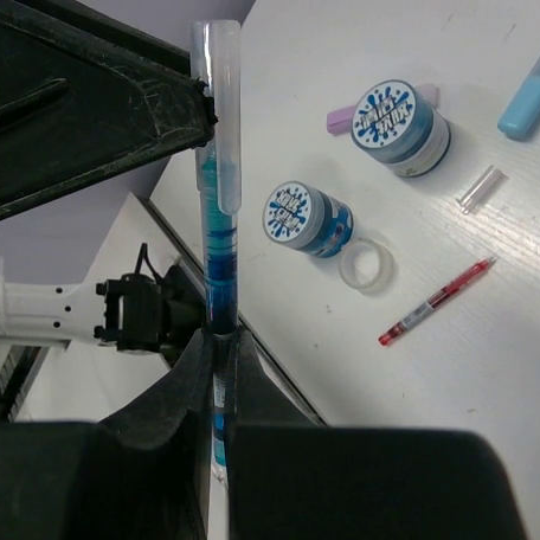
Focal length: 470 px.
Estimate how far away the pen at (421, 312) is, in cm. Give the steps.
Actual size ≈ 12.0 cm
Opposite edges: (381, 344), (492, 257)
Apparent size = √((492 − 381)² + (344 − 257)²) = 141 px
Distance from the camera = focal length × actual size ÷ apparent size = 470 × 12.0 ÷ 141 = 40.0 cm
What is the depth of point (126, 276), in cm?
52.9
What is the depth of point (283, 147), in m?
0.565
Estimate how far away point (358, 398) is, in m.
0.444
